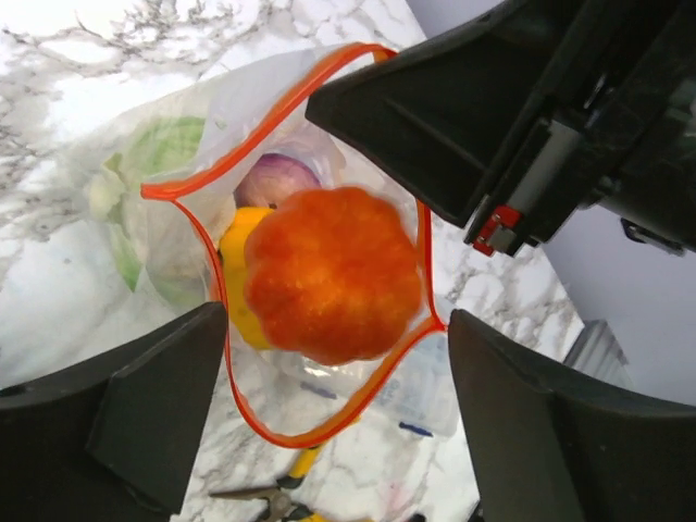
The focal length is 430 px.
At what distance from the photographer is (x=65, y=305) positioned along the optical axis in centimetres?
31.2

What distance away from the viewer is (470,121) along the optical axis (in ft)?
0.468

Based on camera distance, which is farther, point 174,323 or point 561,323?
point 561,323

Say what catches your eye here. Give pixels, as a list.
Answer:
- zipper [232,381]

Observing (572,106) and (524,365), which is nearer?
(524,365)

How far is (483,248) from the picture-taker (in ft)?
0.472

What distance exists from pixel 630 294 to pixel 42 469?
0.744 m

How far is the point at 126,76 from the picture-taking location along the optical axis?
0.364m

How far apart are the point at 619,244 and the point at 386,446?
0.444 meters

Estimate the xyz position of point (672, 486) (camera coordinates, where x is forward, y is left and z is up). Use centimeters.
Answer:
(5.0, -3.8, -2.6)

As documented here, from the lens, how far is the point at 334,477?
0.401m

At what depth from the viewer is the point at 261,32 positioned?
446 millimetres

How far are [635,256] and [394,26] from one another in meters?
0.463

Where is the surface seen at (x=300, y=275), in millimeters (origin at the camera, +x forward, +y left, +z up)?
(162, 19, -4)

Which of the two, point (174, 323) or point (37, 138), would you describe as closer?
point (174, 323)

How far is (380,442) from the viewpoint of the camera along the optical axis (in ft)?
1.430

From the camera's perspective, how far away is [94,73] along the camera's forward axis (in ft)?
1.150

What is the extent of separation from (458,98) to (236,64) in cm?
35.2
